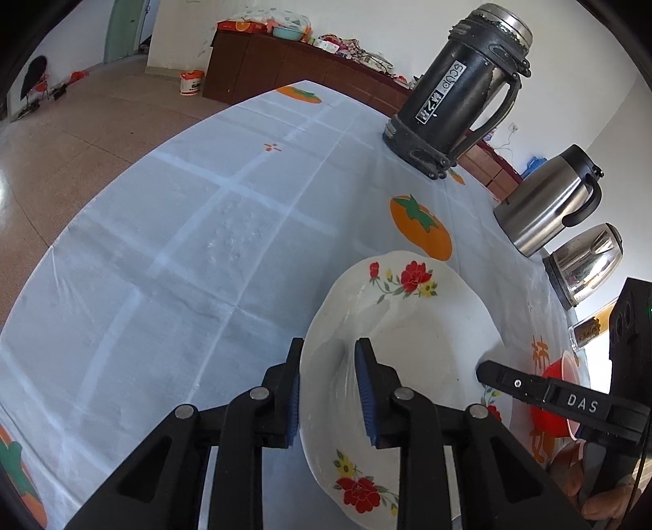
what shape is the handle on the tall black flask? it's a curved loop sticking out from the side.
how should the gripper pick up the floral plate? pinch it gently by the rim
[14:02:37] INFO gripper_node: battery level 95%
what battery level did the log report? 95%
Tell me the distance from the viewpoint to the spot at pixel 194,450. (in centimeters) Judging by eye, the spot at pixel 194,450 is 5.4 centimetres from the camera.
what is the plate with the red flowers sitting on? the table with the plastic cover
